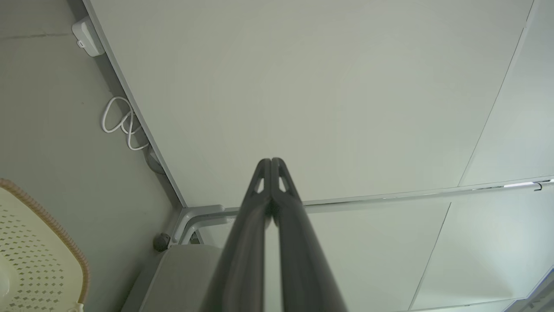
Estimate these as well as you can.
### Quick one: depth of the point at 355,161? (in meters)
0.808 meters

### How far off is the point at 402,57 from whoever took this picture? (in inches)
24.1 inches

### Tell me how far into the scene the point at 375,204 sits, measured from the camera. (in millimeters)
906 millimeters

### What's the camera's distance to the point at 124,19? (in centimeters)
55.4 centimeters

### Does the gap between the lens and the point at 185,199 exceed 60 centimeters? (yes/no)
Yes

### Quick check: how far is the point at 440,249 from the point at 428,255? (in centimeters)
8.7 centimeters

